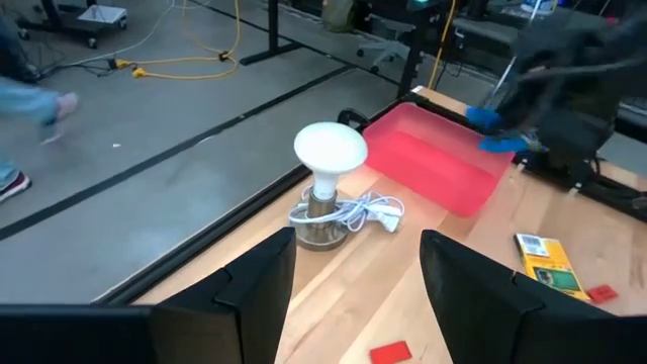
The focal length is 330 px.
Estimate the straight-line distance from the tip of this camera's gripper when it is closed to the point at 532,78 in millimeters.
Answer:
341

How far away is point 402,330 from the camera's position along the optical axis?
16.55 inches

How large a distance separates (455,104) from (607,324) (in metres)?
0.926

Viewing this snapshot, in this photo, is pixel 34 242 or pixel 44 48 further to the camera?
pixel 44 48

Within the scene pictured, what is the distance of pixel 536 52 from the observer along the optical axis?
1.080 ft

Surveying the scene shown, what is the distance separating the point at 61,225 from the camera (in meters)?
1.484

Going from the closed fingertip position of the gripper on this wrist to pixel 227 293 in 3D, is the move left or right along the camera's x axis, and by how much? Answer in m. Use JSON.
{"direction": "left", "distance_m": 0.029}

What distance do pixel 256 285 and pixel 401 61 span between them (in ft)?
11.760

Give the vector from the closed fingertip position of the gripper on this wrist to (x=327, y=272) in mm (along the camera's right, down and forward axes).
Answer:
(-10, 107, 362)

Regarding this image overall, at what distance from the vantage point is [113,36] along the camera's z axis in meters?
3.045

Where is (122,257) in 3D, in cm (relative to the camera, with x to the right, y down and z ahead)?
(-88.2, 31.2, 140.4)

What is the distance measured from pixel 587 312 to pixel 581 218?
709 mm

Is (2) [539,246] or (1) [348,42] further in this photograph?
(1) [348,42]

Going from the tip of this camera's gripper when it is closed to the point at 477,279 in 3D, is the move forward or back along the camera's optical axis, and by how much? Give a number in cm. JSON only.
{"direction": "back", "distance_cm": 3.8}

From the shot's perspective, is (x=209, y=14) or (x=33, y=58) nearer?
(x=33, y=58)

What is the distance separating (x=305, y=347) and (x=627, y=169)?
0.821 metres

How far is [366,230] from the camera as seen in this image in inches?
21.14

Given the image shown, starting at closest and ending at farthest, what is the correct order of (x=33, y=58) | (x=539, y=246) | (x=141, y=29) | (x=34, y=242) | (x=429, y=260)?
(x=429, y=260) → (x=539, y=246) → (x=34, y=242) → (x=33, y=58) → (x=141, y=29)

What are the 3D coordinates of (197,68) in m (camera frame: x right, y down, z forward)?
(-1.104, -1.000, 2.784)

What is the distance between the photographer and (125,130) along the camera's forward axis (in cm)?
205.0

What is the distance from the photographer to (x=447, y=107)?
0.865 m

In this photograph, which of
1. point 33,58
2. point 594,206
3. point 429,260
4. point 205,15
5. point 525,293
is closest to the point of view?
point 525,293

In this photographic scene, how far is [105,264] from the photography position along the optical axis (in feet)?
4.495

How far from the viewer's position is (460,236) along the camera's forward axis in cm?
55.0

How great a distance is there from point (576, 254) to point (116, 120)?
2444 millimetres

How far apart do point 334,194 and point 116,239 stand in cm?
140.3

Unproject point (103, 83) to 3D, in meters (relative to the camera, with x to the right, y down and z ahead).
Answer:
(-1.675, -0.764, 2.432)
